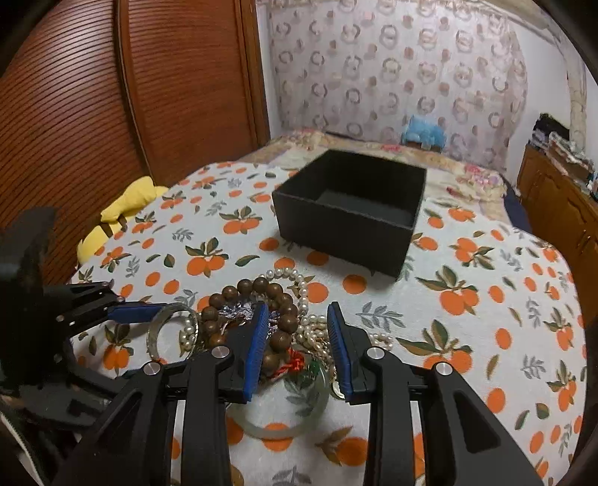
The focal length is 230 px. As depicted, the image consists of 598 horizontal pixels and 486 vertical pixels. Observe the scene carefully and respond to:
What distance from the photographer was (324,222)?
0.642ft

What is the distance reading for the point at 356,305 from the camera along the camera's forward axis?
180 millimetres

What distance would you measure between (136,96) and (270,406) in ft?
3.27

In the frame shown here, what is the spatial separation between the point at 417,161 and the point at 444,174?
0.565 feet

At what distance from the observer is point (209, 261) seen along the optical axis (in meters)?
0.23

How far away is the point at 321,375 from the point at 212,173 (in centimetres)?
39.6

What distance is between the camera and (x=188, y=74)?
2.317 ft

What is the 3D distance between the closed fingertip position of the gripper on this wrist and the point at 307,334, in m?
0.04

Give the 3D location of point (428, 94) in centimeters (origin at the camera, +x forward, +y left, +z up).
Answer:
(133.7, -107.4, 129.8)

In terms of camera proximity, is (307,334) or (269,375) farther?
(307,334)

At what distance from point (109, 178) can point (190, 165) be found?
403mm

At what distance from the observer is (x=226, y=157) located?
1126mm

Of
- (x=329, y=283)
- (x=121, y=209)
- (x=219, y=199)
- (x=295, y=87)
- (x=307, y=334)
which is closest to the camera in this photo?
(x=307, y=334)

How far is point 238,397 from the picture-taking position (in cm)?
6.3

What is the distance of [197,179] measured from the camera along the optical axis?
394 mm

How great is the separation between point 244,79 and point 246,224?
122.3cm

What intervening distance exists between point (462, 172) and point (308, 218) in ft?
4.08

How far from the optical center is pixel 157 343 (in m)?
0.17

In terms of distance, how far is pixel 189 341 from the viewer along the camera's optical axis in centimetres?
16.3

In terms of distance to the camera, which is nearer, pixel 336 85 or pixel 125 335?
pixel 125 335

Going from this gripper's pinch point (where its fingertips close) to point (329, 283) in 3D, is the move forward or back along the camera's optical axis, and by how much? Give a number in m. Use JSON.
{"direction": "forward", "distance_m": 0.069}

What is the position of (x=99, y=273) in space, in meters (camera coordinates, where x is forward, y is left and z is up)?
(0.236, 0.280, -0.030)

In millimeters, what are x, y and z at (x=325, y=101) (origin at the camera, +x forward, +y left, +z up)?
(1776, -254, 1388)

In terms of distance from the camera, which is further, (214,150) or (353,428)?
(214,150)

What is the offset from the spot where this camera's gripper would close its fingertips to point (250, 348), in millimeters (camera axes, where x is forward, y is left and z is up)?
(-48, 19, 0)

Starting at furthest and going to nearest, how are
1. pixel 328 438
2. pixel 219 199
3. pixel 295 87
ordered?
pixel 295 87, pixel 219 199, pixel 328 438

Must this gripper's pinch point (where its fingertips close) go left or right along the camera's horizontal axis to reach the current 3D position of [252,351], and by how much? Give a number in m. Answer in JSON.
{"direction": "left", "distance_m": 0.018}
